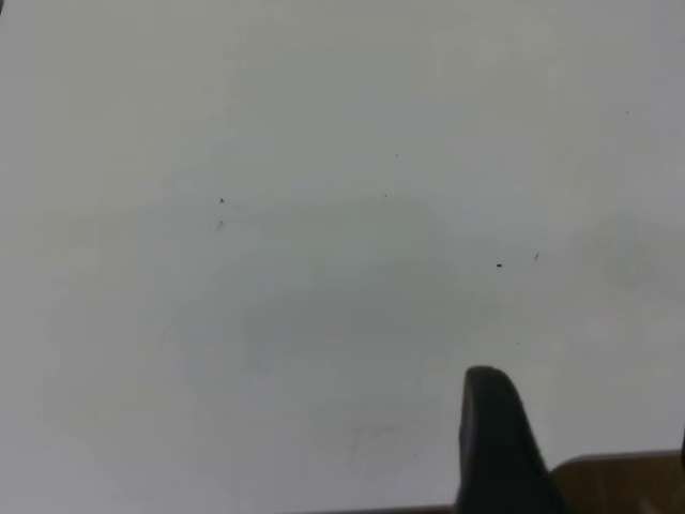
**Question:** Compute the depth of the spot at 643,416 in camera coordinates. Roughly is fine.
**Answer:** around 42 cm

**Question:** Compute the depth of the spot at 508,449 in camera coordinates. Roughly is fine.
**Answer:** around 9 cm

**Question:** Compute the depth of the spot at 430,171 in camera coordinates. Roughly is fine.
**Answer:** around 50 cm

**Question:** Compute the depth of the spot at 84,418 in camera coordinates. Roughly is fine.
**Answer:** around 43 cm

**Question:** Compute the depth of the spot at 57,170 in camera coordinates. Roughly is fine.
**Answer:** around 51 cm

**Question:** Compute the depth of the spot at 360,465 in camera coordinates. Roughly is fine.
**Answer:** around 41 cm

